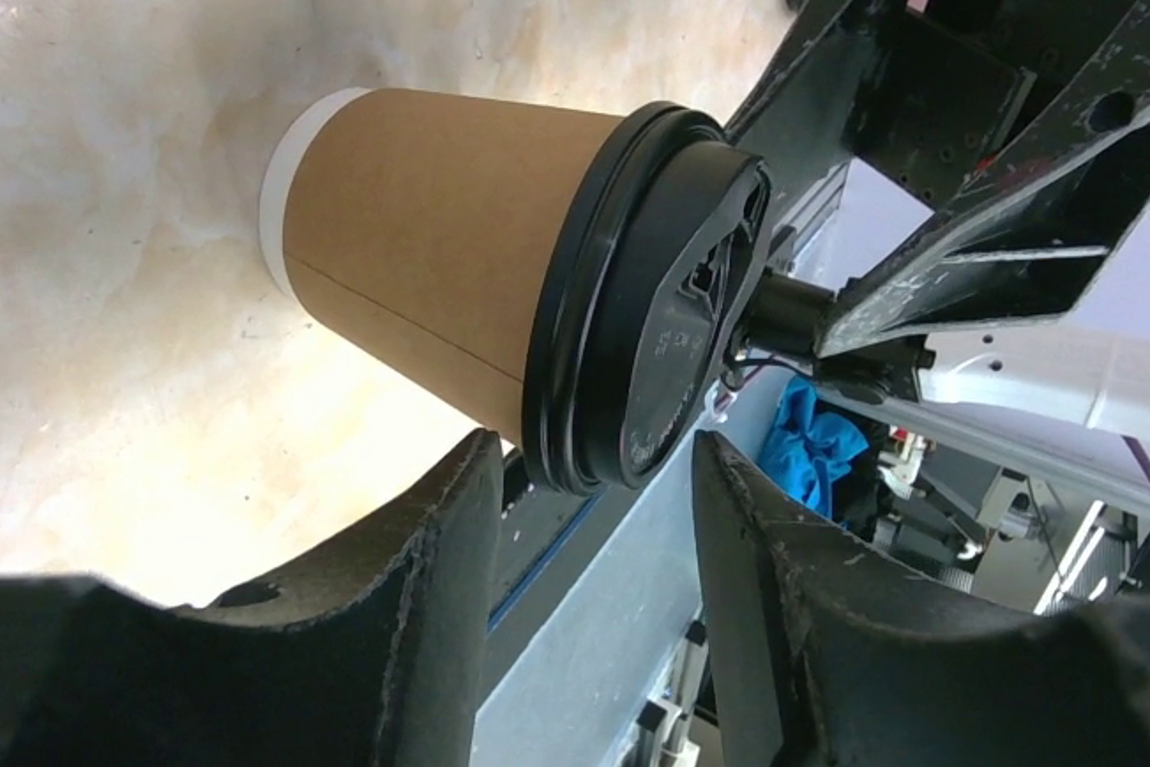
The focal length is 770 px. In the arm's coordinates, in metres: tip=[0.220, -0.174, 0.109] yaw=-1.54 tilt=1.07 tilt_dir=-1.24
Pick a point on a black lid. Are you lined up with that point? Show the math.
Black lid: at (658, 257)
Spot straight below the gripper: (586, 445)
Offset right in the image ≈ 0.014 m
Offset up in the image ≈ 0.037 m
Image right, in the arm's axes = (cos(yaw), sin(yaw)) = (cos(-1.54), sin(-1.54)) = (0.031, -1.000)
Image up, in the arm's axes = (-sin(yaw), cos(yaw)) = (1.000, 0.031)
Move = offset right · image right + offset up · image up = 0.014 · (0.031, -1.000) + 0.037 · (1.000, 0.031) = (0.037, -0.013) m
New position = tip + move = (0.220, -0.174) + (0.037, -0.013) = (0.257, -0.187) m
Distance to move = √(0.037² + (-0.013)²) = 0.039 m
Lined up (within 0.02 m)? 0.039 ≥ 0.02, so no
